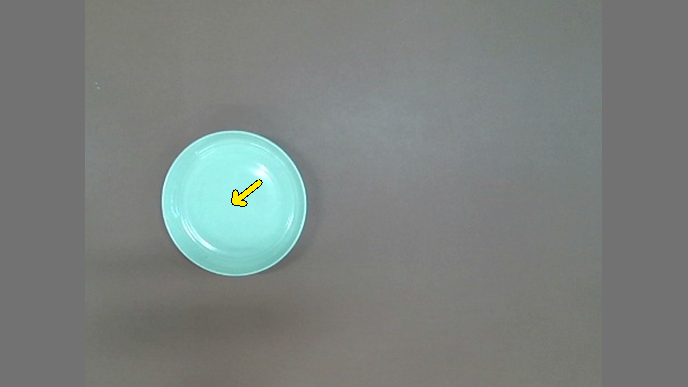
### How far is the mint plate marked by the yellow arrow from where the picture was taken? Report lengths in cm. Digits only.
61.7

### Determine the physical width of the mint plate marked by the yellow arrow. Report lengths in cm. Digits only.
20.0

